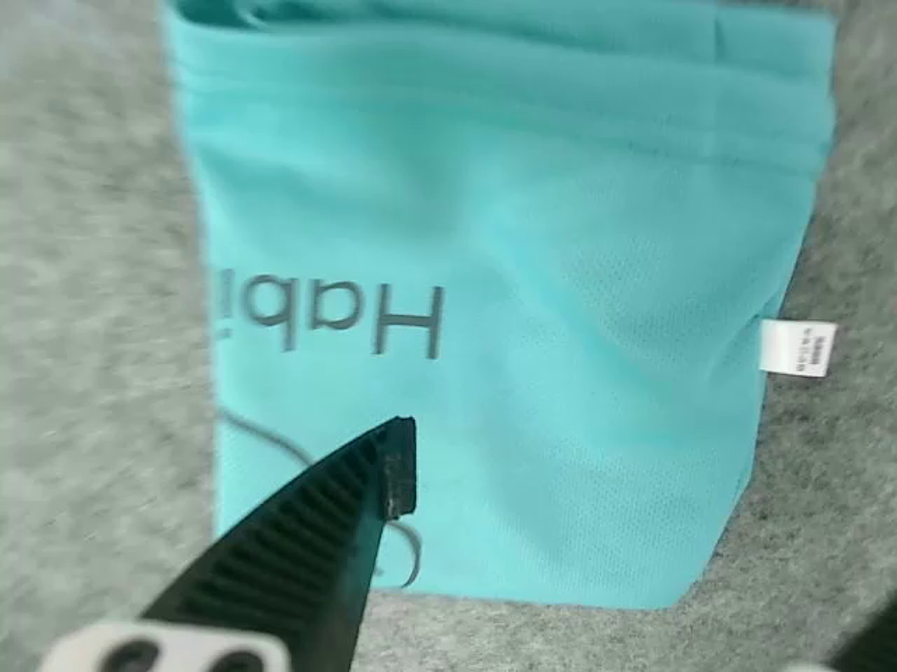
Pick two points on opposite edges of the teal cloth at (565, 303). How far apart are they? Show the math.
Real span ≈ 15.9 cm
Edge pixels: (209, 303), (779, 303)
Span in the image = 779 - 209 = 570 px
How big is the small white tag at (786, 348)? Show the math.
Real span ≈ 1.9 cm
Edge pixels: (762, 347), (830, 350)
Span in the image = √((830 - 762)² + (350 - 347)²) = 68 px
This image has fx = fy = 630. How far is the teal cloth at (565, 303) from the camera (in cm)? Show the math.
Depth = focal length · real span / span in the image = 630 · 15.9 / 570 = 17.6 cm
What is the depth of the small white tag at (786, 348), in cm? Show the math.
Depth = focal length · real span / span in the image = 630 · 1.9 / 68 = 17.6 cm
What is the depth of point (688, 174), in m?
0.155
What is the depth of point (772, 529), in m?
0.207
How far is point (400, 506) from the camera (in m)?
0.121
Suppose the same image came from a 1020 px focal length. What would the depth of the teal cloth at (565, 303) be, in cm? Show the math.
Depth = focal length · real span / span in the image = 1020 · 15.9 / 570 = 28.5 cm
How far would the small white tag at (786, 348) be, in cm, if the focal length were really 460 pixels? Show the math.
Depth = focal length · real span / span in the image = 460 · 1.9 / 68 = 12.9 cm
